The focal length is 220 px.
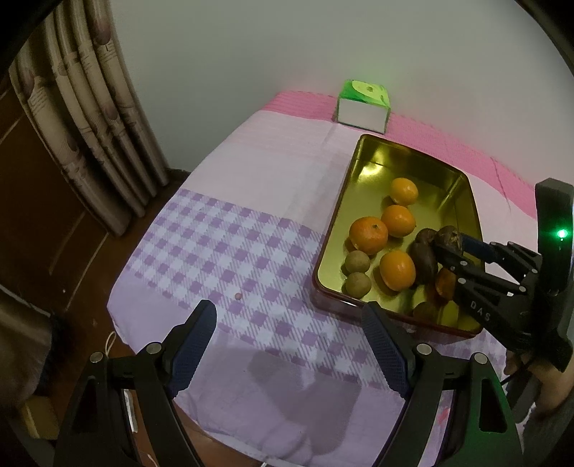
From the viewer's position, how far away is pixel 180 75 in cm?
49.5

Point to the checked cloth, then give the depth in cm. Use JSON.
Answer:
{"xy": [215, 244], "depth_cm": 23.7}

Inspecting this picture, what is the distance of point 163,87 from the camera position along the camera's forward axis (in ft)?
1.787

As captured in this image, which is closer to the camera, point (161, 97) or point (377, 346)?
point (377, 346)

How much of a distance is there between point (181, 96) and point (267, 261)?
28.05 inches

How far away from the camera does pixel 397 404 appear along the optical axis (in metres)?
0.146

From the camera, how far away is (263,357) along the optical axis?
0.584ft

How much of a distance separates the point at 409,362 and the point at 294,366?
0.441ft

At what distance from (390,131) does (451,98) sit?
0.192 meters

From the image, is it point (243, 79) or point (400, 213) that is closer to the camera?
point (400, 213)

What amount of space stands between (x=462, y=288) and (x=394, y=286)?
0.245 feet

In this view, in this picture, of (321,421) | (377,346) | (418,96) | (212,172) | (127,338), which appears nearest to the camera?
(377,346)

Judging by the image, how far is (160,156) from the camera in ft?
2.902

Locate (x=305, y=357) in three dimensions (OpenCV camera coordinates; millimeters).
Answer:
(16, 102, 177)

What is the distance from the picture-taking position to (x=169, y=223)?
25.4 cm

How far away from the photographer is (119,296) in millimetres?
204

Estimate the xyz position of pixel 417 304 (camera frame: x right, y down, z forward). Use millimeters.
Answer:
(135, 64, 196)

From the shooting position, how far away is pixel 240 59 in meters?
0.416
